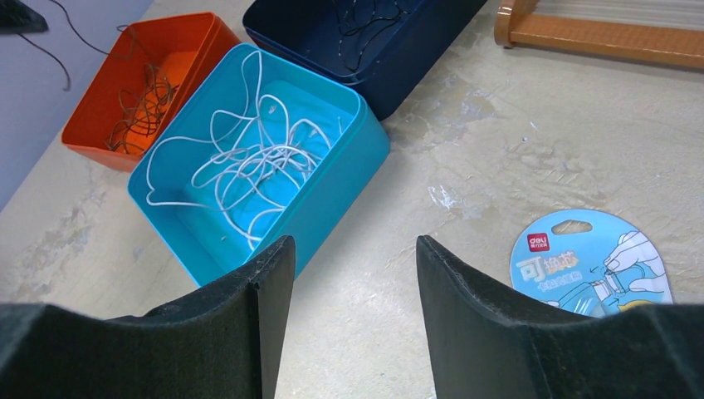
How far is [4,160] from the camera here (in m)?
0.563

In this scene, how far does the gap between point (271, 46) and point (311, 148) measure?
0.100 metres

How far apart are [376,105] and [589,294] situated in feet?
0.661

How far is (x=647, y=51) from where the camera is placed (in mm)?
227

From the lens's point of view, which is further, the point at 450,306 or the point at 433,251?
the point at 433,251

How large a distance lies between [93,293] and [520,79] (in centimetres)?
47.4

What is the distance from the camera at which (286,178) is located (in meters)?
0.335

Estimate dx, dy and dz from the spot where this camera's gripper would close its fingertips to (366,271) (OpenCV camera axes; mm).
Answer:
(7, 35, 124)

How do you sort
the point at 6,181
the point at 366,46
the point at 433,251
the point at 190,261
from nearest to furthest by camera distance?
the point at 433,251, the point at 190,261, the point at 366,46, the point at 6,181

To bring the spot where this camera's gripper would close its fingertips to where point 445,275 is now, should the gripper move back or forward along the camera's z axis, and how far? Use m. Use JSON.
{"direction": "back", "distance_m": 0.050}

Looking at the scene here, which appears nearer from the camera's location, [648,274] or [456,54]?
[648,274]

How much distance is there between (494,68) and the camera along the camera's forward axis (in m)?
0.293

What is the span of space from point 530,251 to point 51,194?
0.612 m

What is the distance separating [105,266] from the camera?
39.9cm

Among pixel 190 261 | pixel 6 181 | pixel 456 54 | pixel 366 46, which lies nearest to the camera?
pixel 190 261

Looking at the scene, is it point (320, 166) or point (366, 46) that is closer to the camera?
point (320, 166)

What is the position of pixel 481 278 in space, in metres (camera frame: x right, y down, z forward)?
(0.033, 0.020, 0.097)

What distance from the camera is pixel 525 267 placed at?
0.748 ft

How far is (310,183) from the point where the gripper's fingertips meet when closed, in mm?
111

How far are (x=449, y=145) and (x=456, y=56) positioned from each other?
0.288 feet

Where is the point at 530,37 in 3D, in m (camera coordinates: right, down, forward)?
(0.128, -0.124, 0.265)

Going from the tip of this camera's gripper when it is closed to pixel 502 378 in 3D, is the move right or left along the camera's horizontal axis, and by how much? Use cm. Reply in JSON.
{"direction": "right", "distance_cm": 2.6}

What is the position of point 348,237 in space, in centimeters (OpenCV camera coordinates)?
(-0.8, 2.5, 29.0)

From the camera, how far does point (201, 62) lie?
37.3 cm

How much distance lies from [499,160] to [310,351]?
198 millimetres

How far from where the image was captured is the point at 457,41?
0.318 metres

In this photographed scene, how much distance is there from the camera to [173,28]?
1.470 feet
